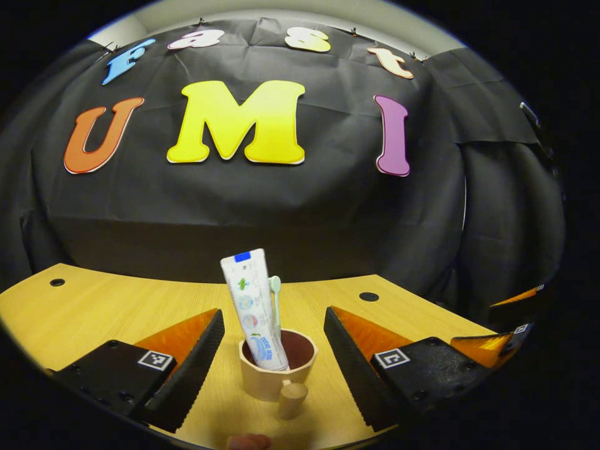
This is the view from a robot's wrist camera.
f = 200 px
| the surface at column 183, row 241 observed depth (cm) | 42.3 |
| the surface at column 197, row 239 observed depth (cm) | 43.4 |
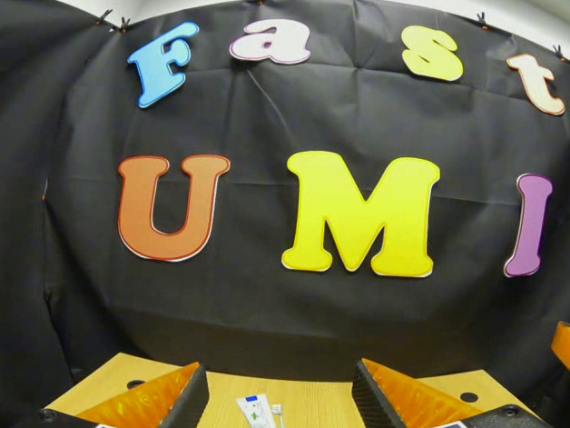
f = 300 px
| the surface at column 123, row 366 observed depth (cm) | 55.4 |
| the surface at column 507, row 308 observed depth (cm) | 57.6 |
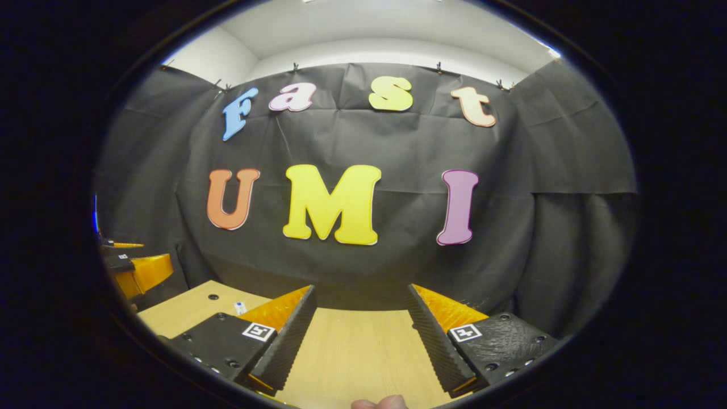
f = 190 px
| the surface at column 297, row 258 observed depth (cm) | 61.5 |
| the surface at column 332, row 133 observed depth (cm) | 65.6 |
